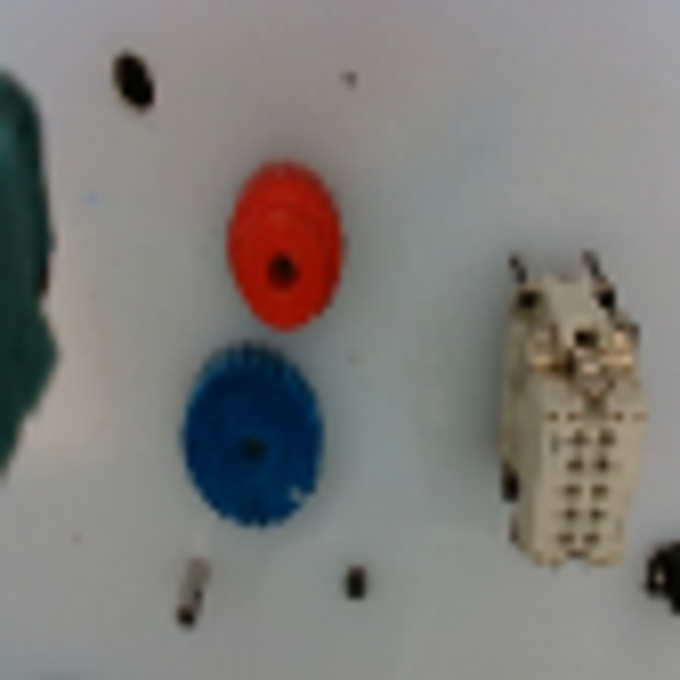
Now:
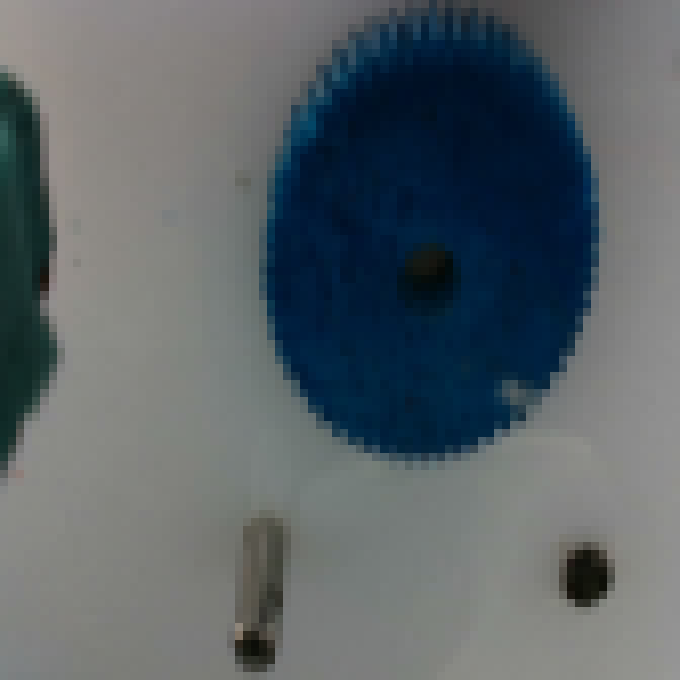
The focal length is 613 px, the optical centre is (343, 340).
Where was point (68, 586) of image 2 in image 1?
[333, 532]
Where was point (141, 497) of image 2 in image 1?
[437, 425]
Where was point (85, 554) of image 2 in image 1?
[360, 494]
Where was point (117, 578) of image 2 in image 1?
[390, 516]
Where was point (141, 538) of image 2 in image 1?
[427, 469]
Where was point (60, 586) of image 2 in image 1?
[324, 533]
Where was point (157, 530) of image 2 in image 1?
[447, 458]
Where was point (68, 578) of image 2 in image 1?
[335, 523]
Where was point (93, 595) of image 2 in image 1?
[359, 538]
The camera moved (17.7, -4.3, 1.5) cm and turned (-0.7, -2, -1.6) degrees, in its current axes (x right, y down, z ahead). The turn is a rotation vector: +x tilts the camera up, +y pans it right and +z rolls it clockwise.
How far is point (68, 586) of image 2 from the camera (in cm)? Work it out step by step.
Match in image 1: (333, 532)
Lens distortion: too large to triangulate
Estimated depth ~ 35.1 cm
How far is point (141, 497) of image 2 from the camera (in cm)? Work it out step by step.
Match in image 1: (437, 425)
Lens distortion: too large to triangulate
Estimated depth ~ 32.7 cm
